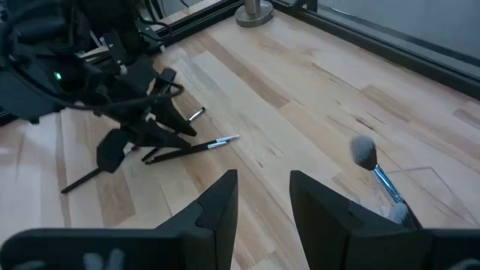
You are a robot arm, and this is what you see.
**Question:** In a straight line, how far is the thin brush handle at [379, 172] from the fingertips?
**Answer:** 0.144 m

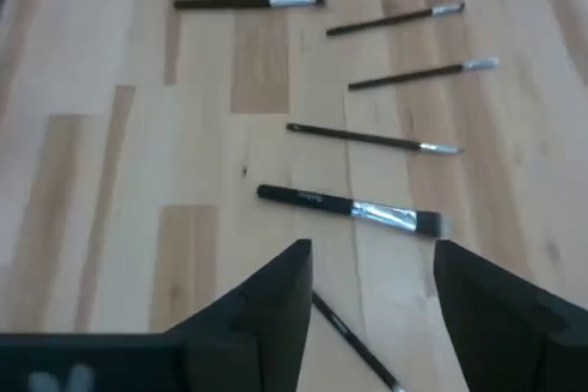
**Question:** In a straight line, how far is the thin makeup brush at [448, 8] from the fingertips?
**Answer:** 0.324 m

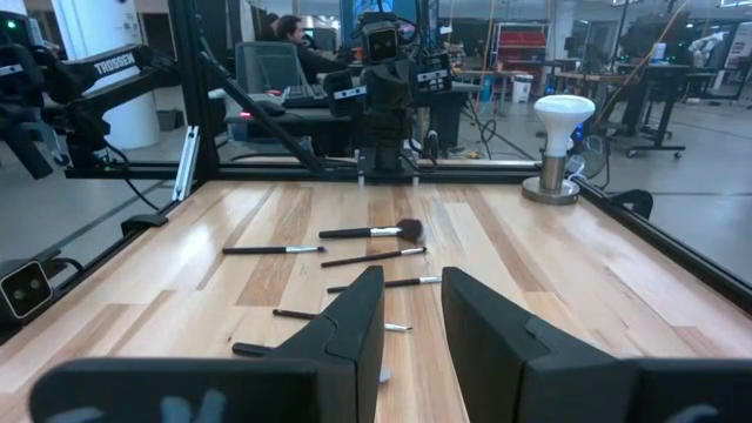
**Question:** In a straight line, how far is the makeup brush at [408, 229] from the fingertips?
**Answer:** 0.432 m

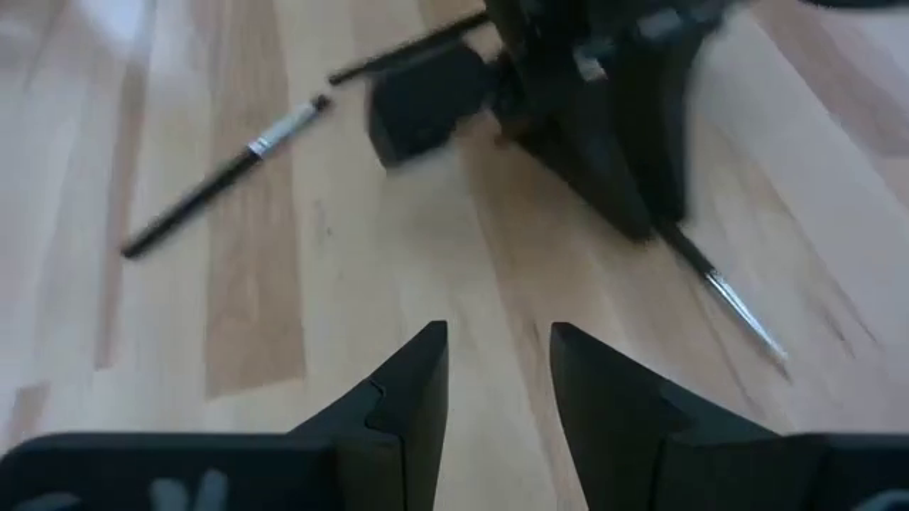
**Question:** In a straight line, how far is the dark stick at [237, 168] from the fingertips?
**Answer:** 0.191 m

